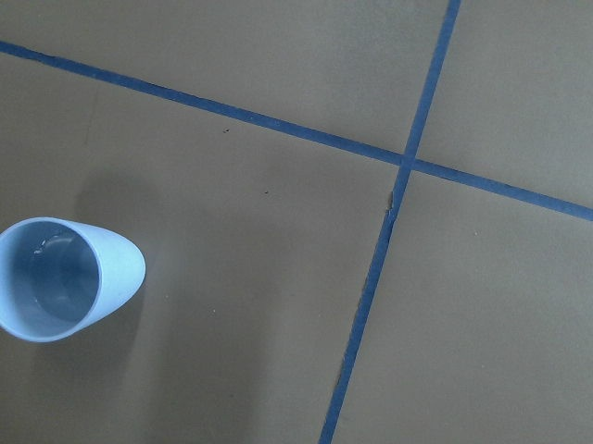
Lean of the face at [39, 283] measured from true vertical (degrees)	5
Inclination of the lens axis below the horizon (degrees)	87
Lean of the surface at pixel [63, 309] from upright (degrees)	3
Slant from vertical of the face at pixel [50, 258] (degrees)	5
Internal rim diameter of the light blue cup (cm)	7
